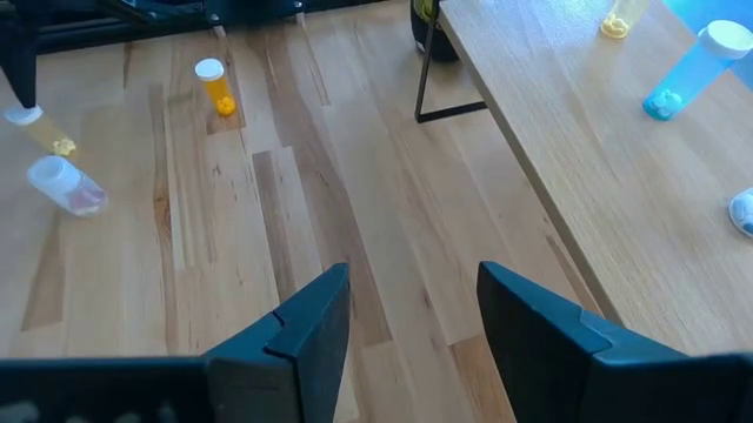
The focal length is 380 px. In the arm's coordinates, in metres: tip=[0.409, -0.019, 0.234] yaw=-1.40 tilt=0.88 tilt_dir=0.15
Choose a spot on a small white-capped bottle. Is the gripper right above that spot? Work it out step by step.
Small white-capped bottle: at (59, 180)
Spot straight below the gripper: (390, 378)
Offset right in the image ~ -0.285 m
Offset up in the image ~ 0.146 m
Image right, in the arm's axes = (cos(yaw), sin(yaw)) = (cos(-1.40), sin(-1.40)) = (0.170, -0.985)
Image up, in the arm's axes = (-sin(yaw), cos(yaw)) = (0.985, 0.170)
Move = offset right * image right + offset up * image up = -0.285 * (0.170, -0.985) + 0.146 * (0.985, 0.170) = (0.095, 0.306) m
Target = tip + move = (0.409, -0.019) + (0.095, 0.306) = (0.504, 0.287) m
Length of the move = sqrt(0.095**2 + 0.306**2) = 0.320 m
Lined up (within 0.02 m)? 0.320 >= 0.02, so no
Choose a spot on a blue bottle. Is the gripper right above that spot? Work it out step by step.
Blue bottle: at (722, 46)
Spot straight below the gripper: (390, 378)
Offset right in the image ~ 0.184 m
Offset up in the image ~ 0.152 m
Image right, in the arm's axes = (cos(yaw), sin(yaw)) = (cos(-1.40), sin(-1.40)) = (0.170, -0.985)
Image up, in the arm's axes = (-sin(yaw), cos(yaw)) = (0.985, 0.170)
Move = offset right * image right + offset up * image up = 0.184 * (0.170, -0.985) + 0.152 * (0.985, 0.170) = (0.181, -0.155) m
Target = tip + move = (0.409, -0.019) + (0.181, -0.155) = (0.590, -0.174) m
Length of the move = sqrt(0.181**2 + (-0.155)**2) = 0.238 m
Lined up (within 0.02 m)? 0.238 >= 0.02, so no
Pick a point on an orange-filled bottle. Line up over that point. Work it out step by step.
Orange-filled bottle: at (210, 69)
Spot straight below the gripper: (390, 378)
Offset right in the image ~ -0.186 m
Offset up in the image ~ 0.280 m
Image right, in the arm's axes = (cos(yaw), sin(yaw)) = (cos(-1.40), sin(-1.40)) = (0.170, -0.985)
Image up, in the arm's axes = (-sin(yaw), cos(yaw)) = (0.985, 0.170)
Move = offset right * image right + offset up * image up = -0.186 * (0.170, -0.985) + 0.280 * (0.985, 0.170) = (0.244, 0.231) m
Target = tip + move = (0.409, -0.019) + (0.244, 0.231) = (0.653, 0.212) m
Length of the move = sqrt(0.244**2 + 0.231**2) = 0.336 m
Lined up to begin with (within 0.02 m)? 0.336 >= 0.02, so no
